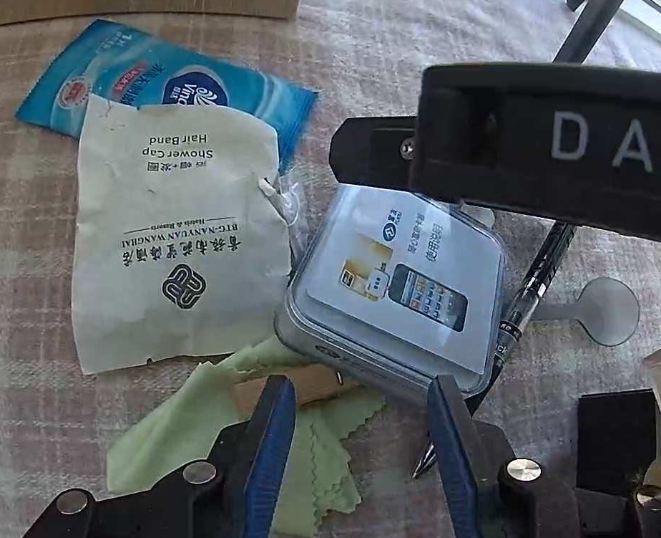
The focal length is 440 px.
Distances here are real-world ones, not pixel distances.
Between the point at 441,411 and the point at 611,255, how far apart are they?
0.578ft

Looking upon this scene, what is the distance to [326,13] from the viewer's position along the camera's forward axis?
0.203 m

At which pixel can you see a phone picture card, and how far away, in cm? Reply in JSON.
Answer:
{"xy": [398, 287], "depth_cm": 13.4}

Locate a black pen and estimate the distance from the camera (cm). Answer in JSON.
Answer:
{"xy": [520, 316], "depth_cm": 16.5}

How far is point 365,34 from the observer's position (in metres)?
0.206

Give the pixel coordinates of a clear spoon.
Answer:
(606, 312)

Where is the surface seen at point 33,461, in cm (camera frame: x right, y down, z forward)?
(-10.6, 6.6, 11.8)

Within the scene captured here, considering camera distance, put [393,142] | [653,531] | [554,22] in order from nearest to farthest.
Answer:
[653,531] < [393,142] < [554,22]

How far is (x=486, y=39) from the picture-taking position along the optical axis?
0.764ft

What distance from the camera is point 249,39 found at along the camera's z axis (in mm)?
186

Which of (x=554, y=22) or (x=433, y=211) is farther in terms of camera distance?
(x=554, y=22)

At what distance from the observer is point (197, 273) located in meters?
0.133

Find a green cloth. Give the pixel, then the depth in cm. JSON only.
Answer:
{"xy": [181, 428], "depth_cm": 12.7}

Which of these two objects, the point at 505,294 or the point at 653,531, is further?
the point at 505,294

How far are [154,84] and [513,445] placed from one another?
0.695ft

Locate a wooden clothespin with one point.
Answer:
(298, 385)

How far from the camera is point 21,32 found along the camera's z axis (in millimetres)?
156

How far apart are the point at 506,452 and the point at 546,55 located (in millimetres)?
270

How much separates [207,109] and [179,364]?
93 mm

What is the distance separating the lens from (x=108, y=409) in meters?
0.131

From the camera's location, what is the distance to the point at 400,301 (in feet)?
0.433

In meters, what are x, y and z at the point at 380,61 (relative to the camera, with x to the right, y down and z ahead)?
(0.024, -0.104, 0.203)

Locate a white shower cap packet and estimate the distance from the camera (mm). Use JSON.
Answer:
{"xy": [177, 244], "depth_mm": 133}
